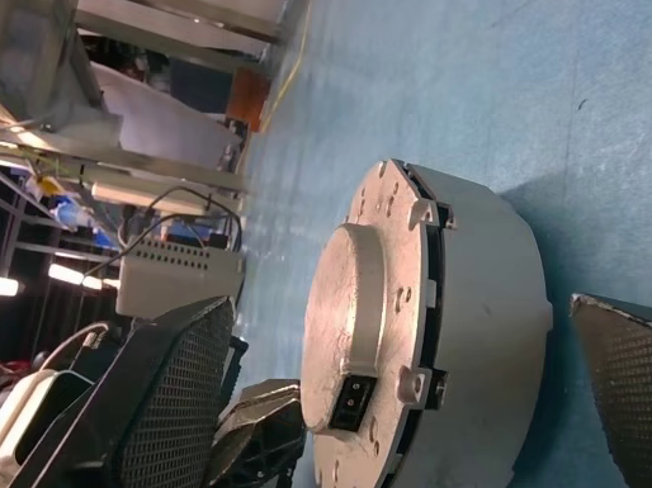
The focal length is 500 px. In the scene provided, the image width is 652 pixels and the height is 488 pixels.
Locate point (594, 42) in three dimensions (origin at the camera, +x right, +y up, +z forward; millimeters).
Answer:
(66, 49, 120)

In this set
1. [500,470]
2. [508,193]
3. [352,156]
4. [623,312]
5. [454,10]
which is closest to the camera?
[623,312]

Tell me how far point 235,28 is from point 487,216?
2.812 ft

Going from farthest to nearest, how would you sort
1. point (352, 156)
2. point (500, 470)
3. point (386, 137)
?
point (352, 156) → point (386, 137) → point (500, 470)

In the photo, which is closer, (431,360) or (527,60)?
(431,360)

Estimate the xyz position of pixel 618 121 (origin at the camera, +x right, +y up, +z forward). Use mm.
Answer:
(65, 27, 108)

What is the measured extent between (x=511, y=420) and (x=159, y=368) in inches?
2.71

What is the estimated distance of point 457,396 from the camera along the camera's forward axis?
95mm

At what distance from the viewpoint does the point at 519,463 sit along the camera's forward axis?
11.3cm

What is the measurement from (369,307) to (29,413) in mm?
142

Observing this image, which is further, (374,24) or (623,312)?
(374,24)

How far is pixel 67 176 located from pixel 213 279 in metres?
0.40

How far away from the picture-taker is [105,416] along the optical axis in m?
0.06

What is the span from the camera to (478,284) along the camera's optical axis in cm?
9.9

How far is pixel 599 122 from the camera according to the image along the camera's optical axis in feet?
0.37

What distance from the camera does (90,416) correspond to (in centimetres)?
6.3

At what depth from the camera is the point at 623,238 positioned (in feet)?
0.33

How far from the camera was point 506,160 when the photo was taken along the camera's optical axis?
0.15m

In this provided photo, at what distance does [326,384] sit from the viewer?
0.12 metres

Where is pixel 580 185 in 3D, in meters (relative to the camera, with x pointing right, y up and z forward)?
(0.059, 0.014, 0.114)

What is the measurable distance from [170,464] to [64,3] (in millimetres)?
938

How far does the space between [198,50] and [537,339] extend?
967 mm

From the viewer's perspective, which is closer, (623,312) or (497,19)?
(623,312)
